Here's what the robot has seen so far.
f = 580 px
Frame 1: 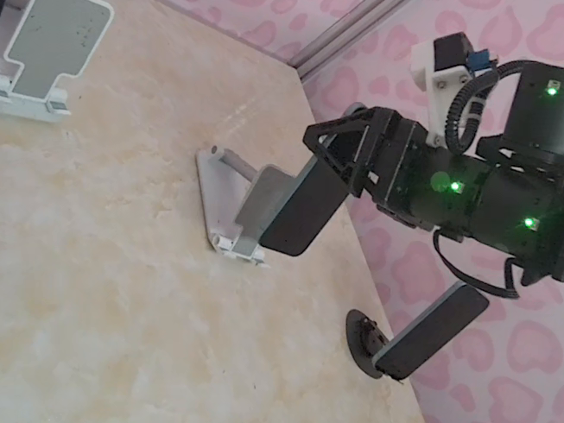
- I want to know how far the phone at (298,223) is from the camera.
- roughly 51.5cm
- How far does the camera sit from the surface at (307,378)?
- roughly 61.9cm
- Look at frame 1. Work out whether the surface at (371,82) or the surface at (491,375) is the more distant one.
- the surface at (371,82)
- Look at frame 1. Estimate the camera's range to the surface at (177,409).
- roughly 47.4cm
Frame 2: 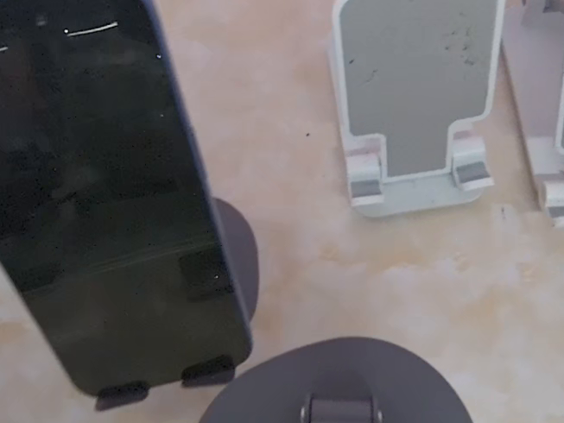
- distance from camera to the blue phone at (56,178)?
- roughly 17.8cm
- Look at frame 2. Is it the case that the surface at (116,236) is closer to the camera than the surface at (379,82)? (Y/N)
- Y
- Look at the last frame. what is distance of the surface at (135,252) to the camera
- roughly 19.6cm
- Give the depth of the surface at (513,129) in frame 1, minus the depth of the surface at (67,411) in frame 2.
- 12.3cm
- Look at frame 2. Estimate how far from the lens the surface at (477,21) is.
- roughly 21.8cm
